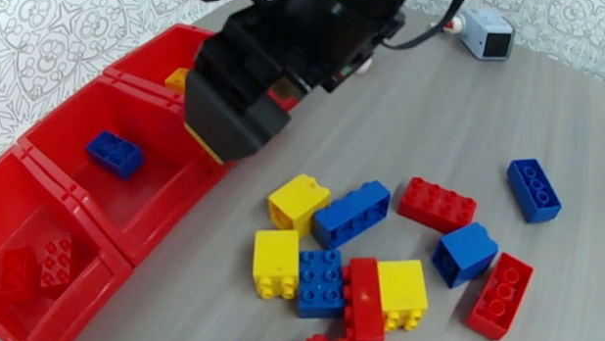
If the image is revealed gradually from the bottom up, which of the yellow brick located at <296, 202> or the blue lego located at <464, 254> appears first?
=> The blue lego
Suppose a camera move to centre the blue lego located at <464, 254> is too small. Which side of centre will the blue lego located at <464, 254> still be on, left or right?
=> Right
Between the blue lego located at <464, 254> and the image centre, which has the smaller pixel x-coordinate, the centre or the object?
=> The centre
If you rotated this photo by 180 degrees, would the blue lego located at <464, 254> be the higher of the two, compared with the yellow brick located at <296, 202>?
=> Yes
